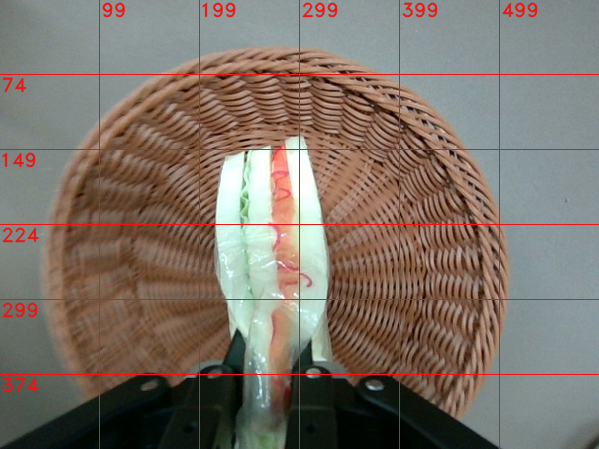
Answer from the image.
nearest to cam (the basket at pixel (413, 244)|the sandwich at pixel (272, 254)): The sandwich
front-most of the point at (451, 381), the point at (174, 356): The point at (451, 381)
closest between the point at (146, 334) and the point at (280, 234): The point at (280, 234)
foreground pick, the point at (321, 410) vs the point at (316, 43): The point at (321, 410)
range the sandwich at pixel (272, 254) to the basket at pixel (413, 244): 6 inches
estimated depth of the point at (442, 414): 4 inches
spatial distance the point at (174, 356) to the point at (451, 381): 8 inches
